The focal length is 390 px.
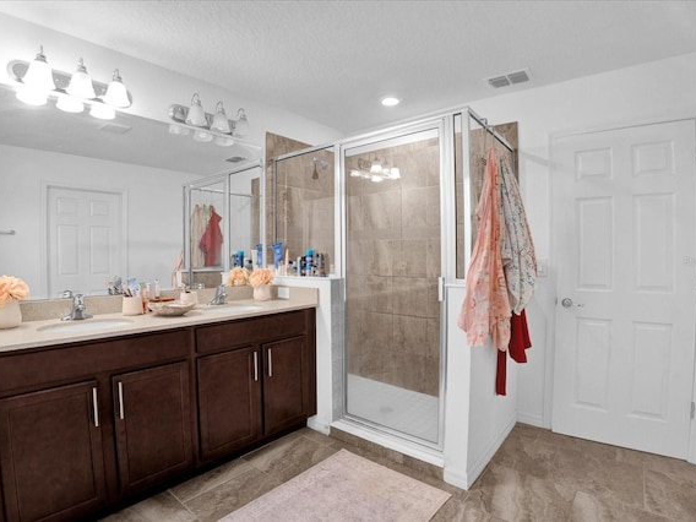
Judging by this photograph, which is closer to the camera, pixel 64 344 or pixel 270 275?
pixel 64 344

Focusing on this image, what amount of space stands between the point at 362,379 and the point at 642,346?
5.97ft

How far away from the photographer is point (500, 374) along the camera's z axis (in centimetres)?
234

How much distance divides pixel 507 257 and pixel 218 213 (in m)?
1.96

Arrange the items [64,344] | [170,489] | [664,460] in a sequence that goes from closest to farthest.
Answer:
[64,344] → [170,489] → [664,460]

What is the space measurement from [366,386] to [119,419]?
1526mm

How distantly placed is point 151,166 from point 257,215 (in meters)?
0.85

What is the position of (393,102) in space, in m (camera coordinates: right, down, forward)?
(0.37, -1.28, 3.14)

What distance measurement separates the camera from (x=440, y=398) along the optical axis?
227cm

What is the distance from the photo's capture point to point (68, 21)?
198 cm

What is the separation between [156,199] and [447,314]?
1920mm

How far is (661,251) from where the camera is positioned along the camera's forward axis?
2.47 m

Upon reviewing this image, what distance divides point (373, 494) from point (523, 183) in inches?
91.0

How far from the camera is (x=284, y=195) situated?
3111 millimetres

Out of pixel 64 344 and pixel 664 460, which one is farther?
pixel 664 460

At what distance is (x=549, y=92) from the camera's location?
283cm

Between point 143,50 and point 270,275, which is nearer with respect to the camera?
point 143,50

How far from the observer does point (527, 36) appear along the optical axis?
220 cm

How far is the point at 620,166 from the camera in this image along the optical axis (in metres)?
2.57

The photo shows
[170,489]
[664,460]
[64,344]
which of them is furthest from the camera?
[664,460]

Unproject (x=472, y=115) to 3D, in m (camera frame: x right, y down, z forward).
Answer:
(0.70, -0.82, 2.21)

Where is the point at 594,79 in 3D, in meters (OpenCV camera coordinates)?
(1.66, -1.23, 2.67)

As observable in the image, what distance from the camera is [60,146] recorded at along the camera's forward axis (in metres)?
2.06
